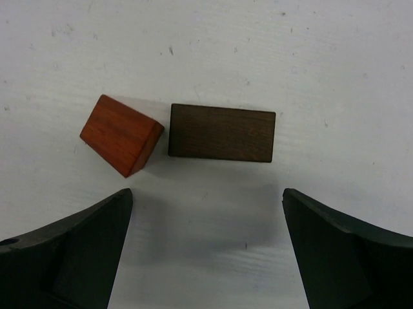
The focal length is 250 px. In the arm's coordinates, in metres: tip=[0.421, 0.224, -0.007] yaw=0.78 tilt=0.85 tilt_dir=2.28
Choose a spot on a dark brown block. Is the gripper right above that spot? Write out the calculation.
Dark brown block: at (220, 133)
Spot straight below the gripper: (208, 187)
Gap right in the image ~ 0.006 m
Gap up in the image ~ 0.032 m
Image right, in the arm's axes = (cos(yaw), sin(yaw)) = (cos(0.78), sin(0.78)) = (0.711, 0.703)
Image up, in the arm's axes = (-sin(yaw), cos(yaw)) = (-0.703, 0.711)
Move = gap right * image right + gap up * image up = 0.006 * (0.711, 0.703) + 0.032 * (-0.703, 0.711) = (-0.018, 0.027) m
Goal = tip + move = (0.421, 0.224) + (-0.018, 0.027) = (0.403, 0.251) m
Length of the move = sqrt((-0.018)**2 + 0.027**2) = 0.032 m
Lined up (within 0.02 m)? 0.032 >= 0.02, so no
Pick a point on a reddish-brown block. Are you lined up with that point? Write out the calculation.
Reddish-brown block: at (123, 134)
Spot straight below the gripper: (208, 187)
Gap right in the image ~ -0.043 m
Gap up in the image ~ 0.030 m
Image right, in the arm's axes = (cos(yaw), sin(yaw)) = (cos(0.78), sin(0.78)) = (0.711, 0.703)
Image up, in the arm's axes = (-sin(yaw), cos(yaw)) = (-0.703, 0.711)
Move = gap right * image right + gap up * image up = -0.043 * (0.711, 0.703) + 0.030 * (-0.703, 0.711) = (-0.052, -0.009) m
Goal = tip + move = (0.421, 0.224) + (-0.052, -0.009) = (0.369, 0.215) m
Length of the move = sqrt((-0.052)**2 + (-0.009)**2) = 0.053 m
Lined up (within 0.02 m)? 0.053 >= 0.02, so no
